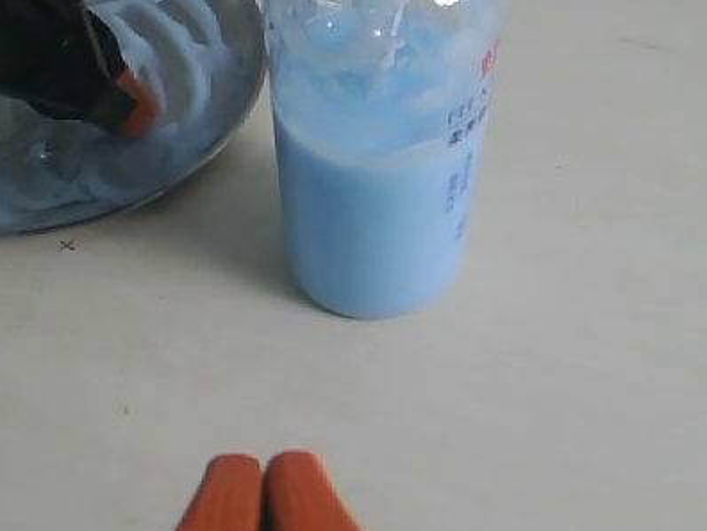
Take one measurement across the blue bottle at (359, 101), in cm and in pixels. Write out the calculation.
True size ≈ 8.1 cm
Edges: (272, 101), (490, 101)
Apparent size = 490 - 272 = 218 px
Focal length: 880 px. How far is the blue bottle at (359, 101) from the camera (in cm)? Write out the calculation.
Distance = focal length · true size / apparent size = 880 · 8.1 / 218 = 32.7 cm
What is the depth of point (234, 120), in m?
0.49
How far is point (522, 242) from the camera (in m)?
0.44
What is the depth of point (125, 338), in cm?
42.9
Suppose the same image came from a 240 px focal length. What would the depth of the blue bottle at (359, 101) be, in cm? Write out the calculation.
Distance = focal length · true size / apparent size = 240 · 8.1 / 218 = 8.9 cm
